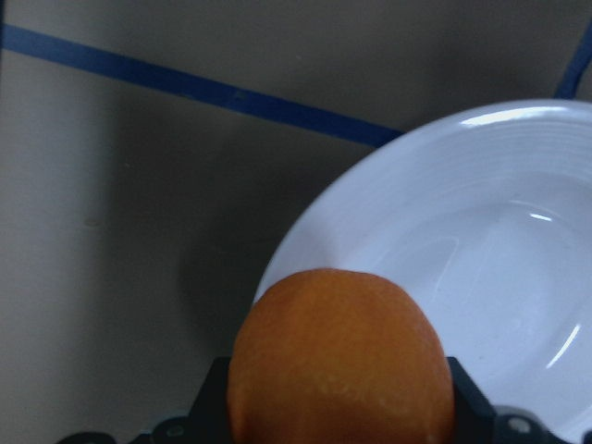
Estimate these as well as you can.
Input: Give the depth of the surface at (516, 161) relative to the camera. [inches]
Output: Estimated at 6.7 inches.
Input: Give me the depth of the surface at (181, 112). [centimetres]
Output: The surface at (181, 112) sits about 18.3 centimetres away.
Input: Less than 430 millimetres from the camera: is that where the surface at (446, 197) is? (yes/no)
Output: yes
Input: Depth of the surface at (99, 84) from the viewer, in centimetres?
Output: It's roughly 17.7 centimetres from the lens.
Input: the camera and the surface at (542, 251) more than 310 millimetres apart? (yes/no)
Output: no
